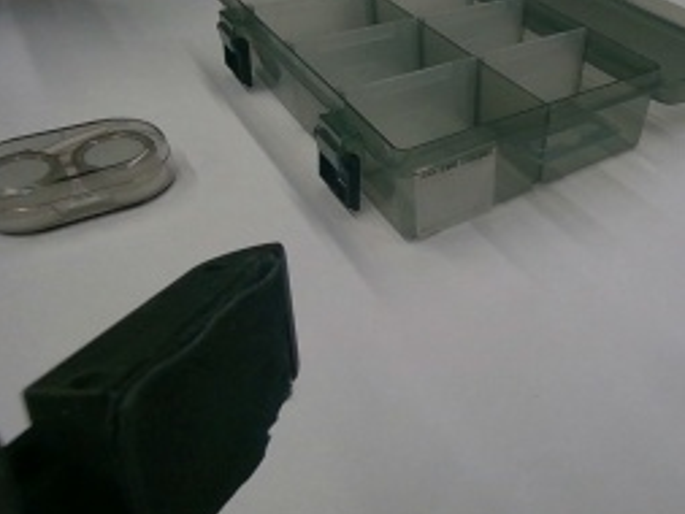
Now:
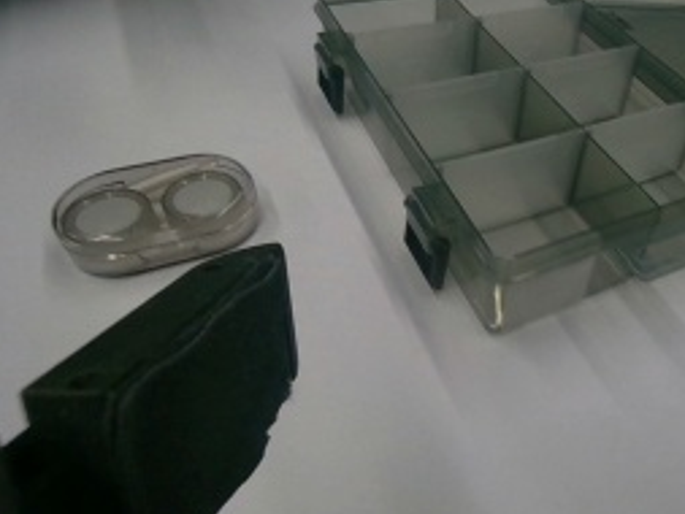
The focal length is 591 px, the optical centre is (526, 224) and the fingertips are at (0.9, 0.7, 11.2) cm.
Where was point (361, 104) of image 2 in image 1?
[270, 76]
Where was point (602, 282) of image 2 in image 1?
[509, 190]
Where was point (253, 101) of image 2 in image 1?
[161, 84]
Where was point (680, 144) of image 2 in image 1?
[573, 75]
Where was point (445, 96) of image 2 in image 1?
[346, 44]
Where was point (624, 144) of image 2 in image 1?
[515, 69]
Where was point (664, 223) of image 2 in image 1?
[555, 120]
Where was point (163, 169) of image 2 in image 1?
[72, 133]
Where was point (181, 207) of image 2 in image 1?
[92, 162]
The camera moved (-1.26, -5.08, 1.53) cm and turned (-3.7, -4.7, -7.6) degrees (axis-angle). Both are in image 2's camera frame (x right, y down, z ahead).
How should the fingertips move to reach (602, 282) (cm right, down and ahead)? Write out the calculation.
Same point in image 1: (509, 190)
Lens distortion: small
With the camera's turn undone = (509, 190) rotated by (3.7, 4.7, 7.6) degrees = (565, 153)
Parallax in y = 153 − 282 = -129 px
Pixels from centre = 153 − 224 = -71 px
Depth = (focal length × move down − pixels from centre × move ahead) ÷ parallax = (591 × (-5.08) − (-71) × 1.53) ÷ (-129) = (-3002.28 − (-108.63)) ÷ (-129) = -2893.65 ÷ (-129) = 22.4 cm
Right of the camera = (x − centre x) × depth ÷ focal length = (602 − 526) × 22.4 ÷ 591 = 2.9 cm
Down from the camera = (y − centre y) × depth ÷ focal length = (282 − 224) × 22.4 ÷ 591 = 2.2 cm
Offset = (right, down, depth) − fingertips = (2.9, 2.2, 22.4) − (0.9, 0.7, 11.2) = (2.0, 1.5, 11.2) cm
Would the fingertips close on that exact spot? no
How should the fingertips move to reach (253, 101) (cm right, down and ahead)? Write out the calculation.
Same point in image 1: (161, 84)
Lens distortion: small
With the camera's turn undone = (161, 84) rotated by (3.7, 4.7, 7.6) degrees = (242, 7)
Parallax in y = 7 − 101 = -94 px
Pixels from centre = 7 − 224 = -217 px
Depth = (focal length × move down − pixels from centre × move ahead) ÷ parallax = (591 × (-5.08) − (-217) × 1.53) ÷ (-94) = (-3002.28 − (-332.01)) ÷ (-94) = -2670.27 ÷ (-94) = 28.4 cm
Right of the camera ≈ -13.3 cm
Down from the camera ≈ -5.9 cm
Offset = (right, down, depth) − fingertips = (-13.3, -5.9, 28.4) − (0.9, 0.7, 11.2) = (-14.2, -6.6, 17.2) cm
Would the fingertips close on that exact spot? no
